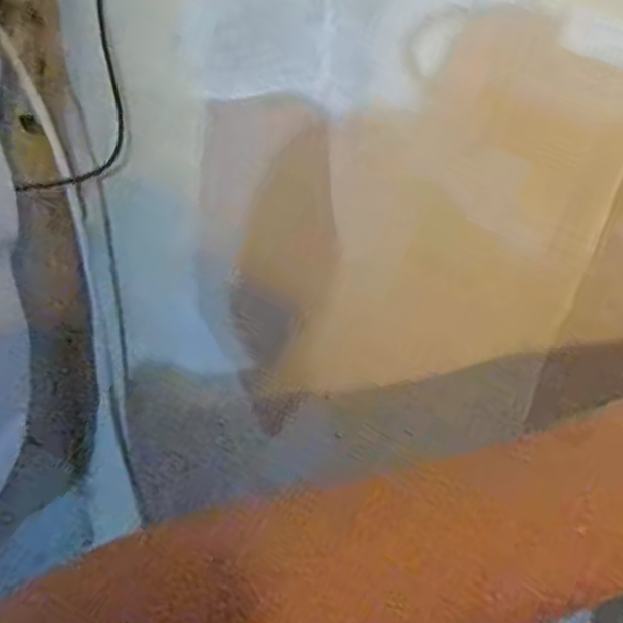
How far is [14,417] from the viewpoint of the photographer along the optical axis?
46.4cm

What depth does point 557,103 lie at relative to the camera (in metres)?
0.27

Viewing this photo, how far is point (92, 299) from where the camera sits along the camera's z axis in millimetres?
492

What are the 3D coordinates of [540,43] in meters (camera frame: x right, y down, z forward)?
(0.087, -0.102, 0.256)

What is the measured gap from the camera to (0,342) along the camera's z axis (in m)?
0.42

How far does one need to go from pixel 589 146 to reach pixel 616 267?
0.164ft

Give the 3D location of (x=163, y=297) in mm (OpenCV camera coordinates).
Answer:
(-98, -13, 478)

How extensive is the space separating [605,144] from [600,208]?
0.086 ft

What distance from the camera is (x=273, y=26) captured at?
1.053 ft

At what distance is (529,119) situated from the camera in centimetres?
27.6

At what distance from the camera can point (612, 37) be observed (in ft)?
0.79

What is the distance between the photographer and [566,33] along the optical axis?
248 mm

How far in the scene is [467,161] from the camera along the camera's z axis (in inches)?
11.94

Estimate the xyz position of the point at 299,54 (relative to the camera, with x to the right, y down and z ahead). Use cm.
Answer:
(-0.5, -12.2, 32.0)
